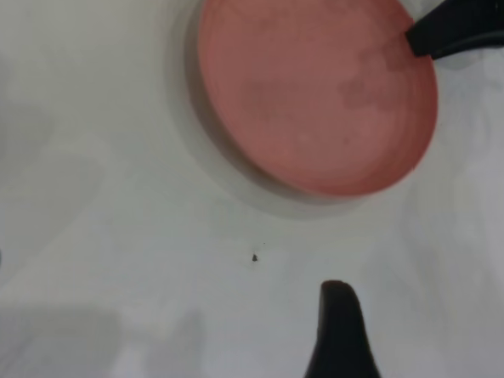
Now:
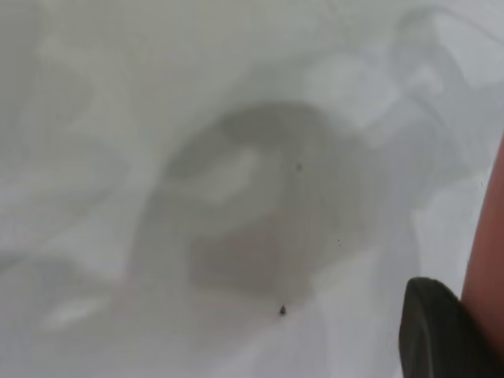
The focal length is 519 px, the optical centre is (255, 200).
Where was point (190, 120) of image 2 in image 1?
[143, 127]
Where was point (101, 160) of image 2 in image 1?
[77, 175]
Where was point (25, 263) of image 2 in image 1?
[36, 265]
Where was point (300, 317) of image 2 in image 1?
[268, 266]
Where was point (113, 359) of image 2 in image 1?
[120, 325]
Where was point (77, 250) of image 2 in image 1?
[74, 247]
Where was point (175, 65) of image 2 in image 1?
[121, 86]
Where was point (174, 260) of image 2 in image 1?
[153, 241]
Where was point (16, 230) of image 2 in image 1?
[23, 242]
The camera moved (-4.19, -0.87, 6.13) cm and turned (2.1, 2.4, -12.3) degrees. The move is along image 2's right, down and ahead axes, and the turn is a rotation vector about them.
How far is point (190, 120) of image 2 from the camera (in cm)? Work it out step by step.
Same point in image 1: (143, 127)
Lens distortion: small
Without the rotation = (143, 127) rotated by (-2.1, -2.4, 12.3) degrees = (137, 121)
Disparity in x = 137 - 190 = -53 px
Pixels from centre = 137 - 255 = -118 px
Depth = (focal length * move right - pixels from centre * move ahead) / disparity = (519 * (-4.19) - (-118) * 6.13) / (-53) = (-2174.61 - (-723.34)) / (-53) = -1451.27 / (-53) = 27.4 cm
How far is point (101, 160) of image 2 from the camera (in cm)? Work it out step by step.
Same point in image 1: (77, 175)
Lens distortion: small
Without the rotation = (77, 175) rotated by (-2.1, -2.4, 12.3) degrees = (61, 154)
Disparity in x = 61 - 101 = -40 px
Pixels from centre = 61 - 255 = -194 px
Depth = (focal length * move right - pixels from centre * move ahead) / disparity = (519 * (-4.19) - (-194) * 6.13) / (-40) = (-2174.61 - (-1189.22)) / (-40) = -985.39 / (-40) = 24.6 cm
